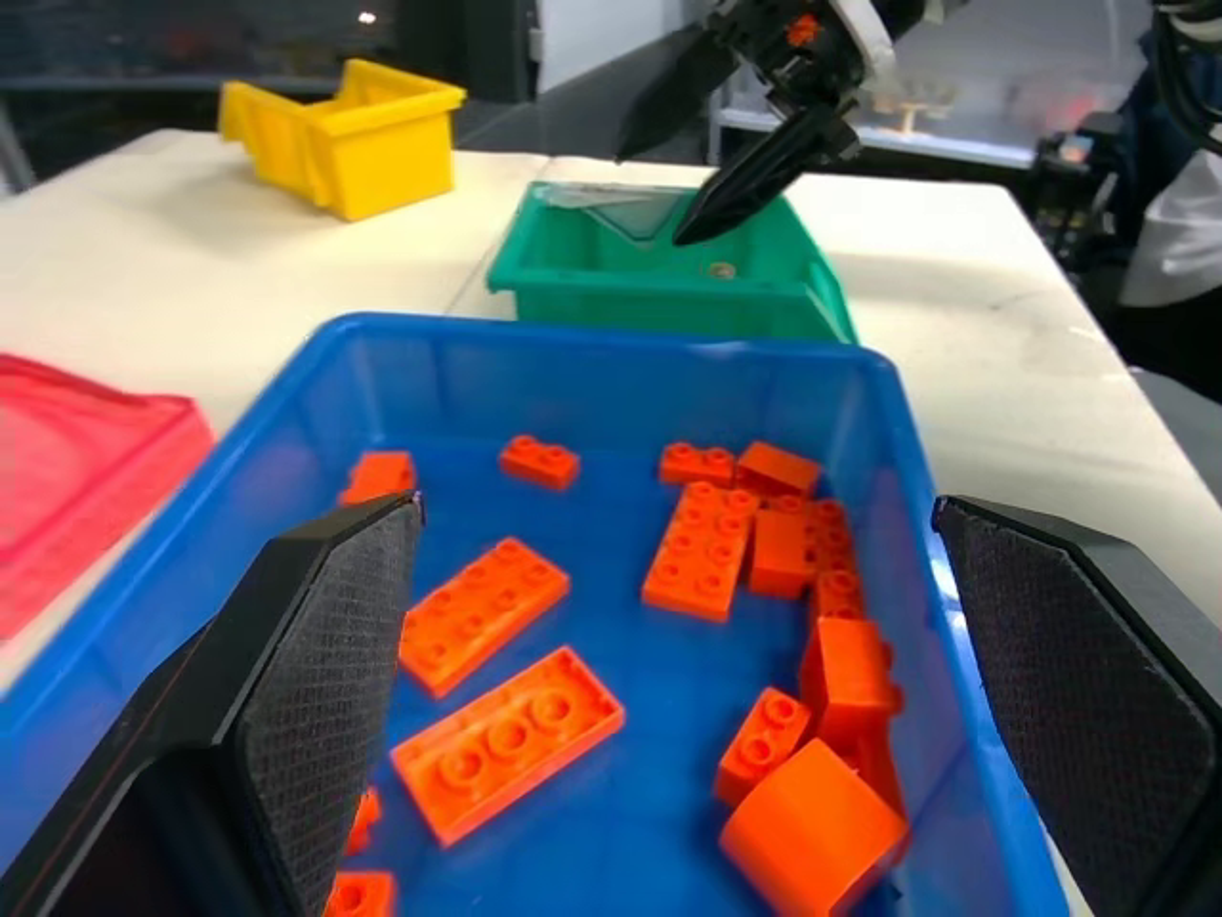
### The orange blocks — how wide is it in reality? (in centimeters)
3.1

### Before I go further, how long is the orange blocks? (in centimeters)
6.1

